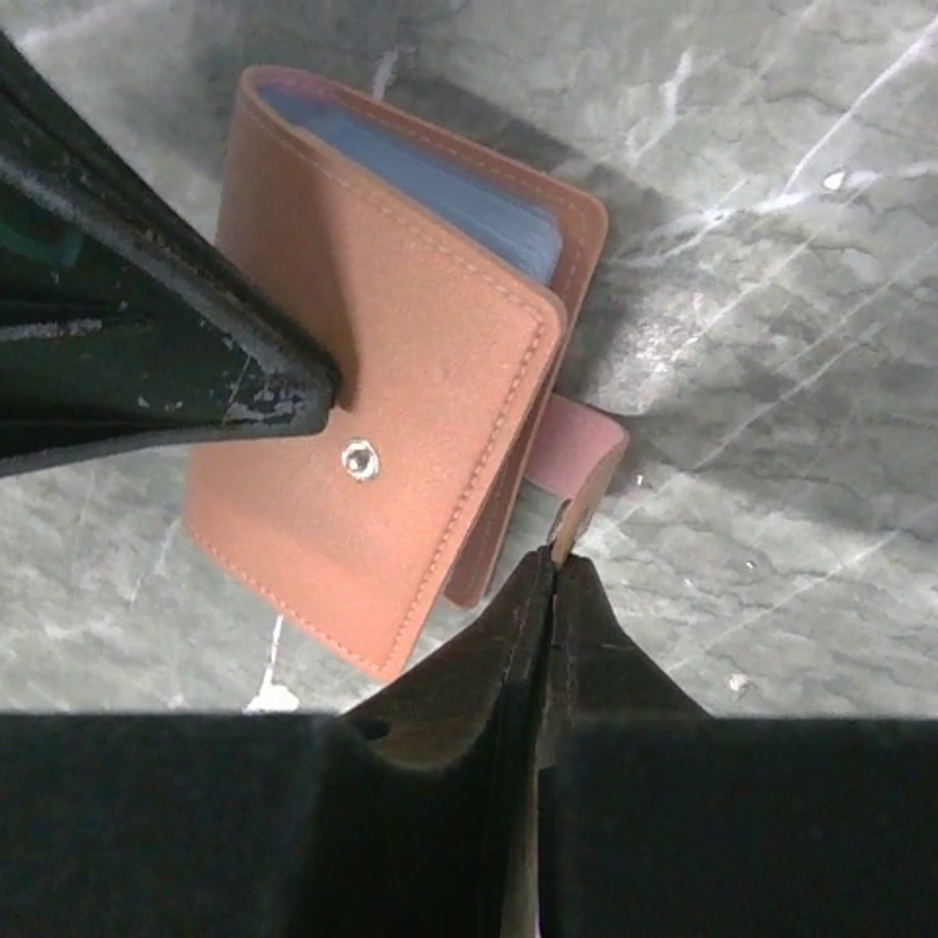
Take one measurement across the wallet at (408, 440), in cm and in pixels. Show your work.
Physical size ≈ 11.5 cm
Endpoints: (380, 677), (446, 132)
Apparent size = √((446 - 380)² + (677 - 132)²) = 549 px
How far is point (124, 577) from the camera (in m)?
0.260
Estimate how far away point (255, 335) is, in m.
0.140
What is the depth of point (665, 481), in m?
0.175
